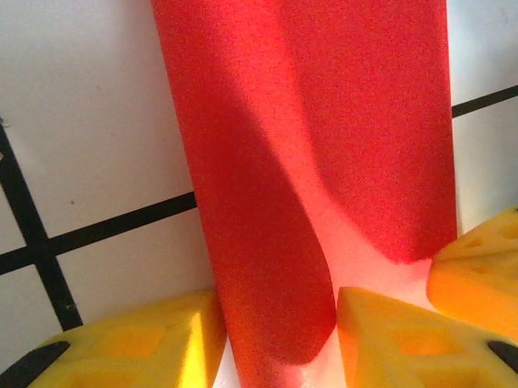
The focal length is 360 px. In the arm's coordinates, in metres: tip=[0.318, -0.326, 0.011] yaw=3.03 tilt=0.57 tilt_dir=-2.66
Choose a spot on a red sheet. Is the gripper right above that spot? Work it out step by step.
Red sheet: pixel (306, 57)
Where the gripper would land: (274, 303)
Gap right in the picture: about 0.008 m
Gap up in the picture: about 0.061 m
Picture right, in the arm's axes = (cos(yaw), sin(yaw)) = (cos(3.03), sin(3.03)) = (-0.994, 0.111)
Picture up, in the arm's axes = (-sin(yaw), cos(yaw)) = (-0.111, -0.994)
Move = gap right * picture right + gap up * picture up = 0.008 * (-0.994, 0.111) + 0.061 * (-0.111, -0.994) = (-0.015, -0.060) m
Goal = tip + move = (0.318, -0.326) + (-0.015, -0.060) = (0.303, -0.386) m
Length of the move = sqrt((-0.015)^2 + (-0.060)^2) = 0.062 m
Lined up (within 0.02 m)? 0.062 >= 0.02, so no
